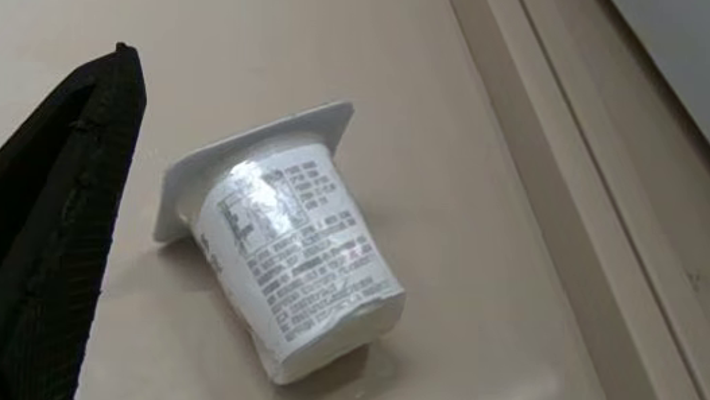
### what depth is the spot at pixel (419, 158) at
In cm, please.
about 34.1 cm

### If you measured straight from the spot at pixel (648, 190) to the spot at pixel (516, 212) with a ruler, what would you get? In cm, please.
about 6.3 cm

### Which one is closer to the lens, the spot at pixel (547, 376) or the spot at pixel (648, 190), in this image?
the spot at pixel (547, 376)

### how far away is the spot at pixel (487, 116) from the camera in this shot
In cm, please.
about 36.0 cm

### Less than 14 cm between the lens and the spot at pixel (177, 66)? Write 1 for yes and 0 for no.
0

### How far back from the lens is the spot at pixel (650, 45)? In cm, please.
about 37.9 cm

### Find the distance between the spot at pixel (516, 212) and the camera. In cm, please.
about 33.4 cm

